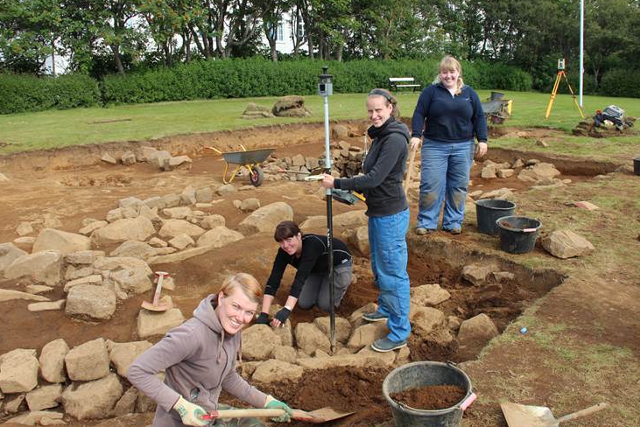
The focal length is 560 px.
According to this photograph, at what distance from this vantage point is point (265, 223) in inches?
282

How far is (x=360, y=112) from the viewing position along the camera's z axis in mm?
18548

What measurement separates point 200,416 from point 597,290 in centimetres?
366

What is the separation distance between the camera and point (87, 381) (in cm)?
422

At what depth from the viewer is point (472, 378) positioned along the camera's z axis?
3614mm

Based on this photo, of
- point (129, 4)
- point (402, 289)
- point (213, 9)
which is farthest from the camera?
point (213, 9)

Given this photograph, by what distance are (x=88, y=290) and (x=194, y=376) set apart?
2534 millimetres

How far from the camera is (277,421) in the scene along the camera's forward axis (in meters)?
3.56

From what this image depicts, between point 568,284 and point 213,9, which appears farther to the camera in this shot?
point 213,9

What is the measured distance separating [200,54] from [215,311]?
27559 mm

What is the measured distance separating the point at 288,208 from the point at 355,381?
12.8ft

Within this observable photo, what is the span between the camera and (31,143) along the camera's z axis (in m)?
12.4

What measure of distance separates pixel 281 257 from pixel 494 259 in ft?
7.62

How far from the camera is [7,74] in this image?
20.1 metres

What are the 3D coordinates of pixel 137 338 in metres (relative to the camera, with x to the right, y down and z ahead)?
(-1.59, 1.09, 4.82)

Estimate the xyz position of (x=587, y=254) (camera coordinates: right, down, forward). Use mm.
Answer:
(2693, 409, 5634)

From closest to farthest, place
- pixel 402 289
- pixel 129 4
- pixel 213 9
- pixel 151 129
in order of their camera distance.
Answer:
1. pixel 402 289
2. pixel 151 129
3. pixel 129 4
4. pixel 213 9

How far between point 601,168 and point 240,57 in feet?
74.8

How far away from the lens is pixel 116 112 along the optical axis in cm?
1957

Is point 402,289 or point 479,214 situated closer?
point 402,289

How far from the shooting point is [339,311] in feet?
18.4

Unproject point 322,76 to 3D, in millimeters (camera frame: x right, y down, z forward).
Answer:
(20, -1087, 4404)

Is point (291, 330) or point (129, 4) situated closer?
point (291, 330)
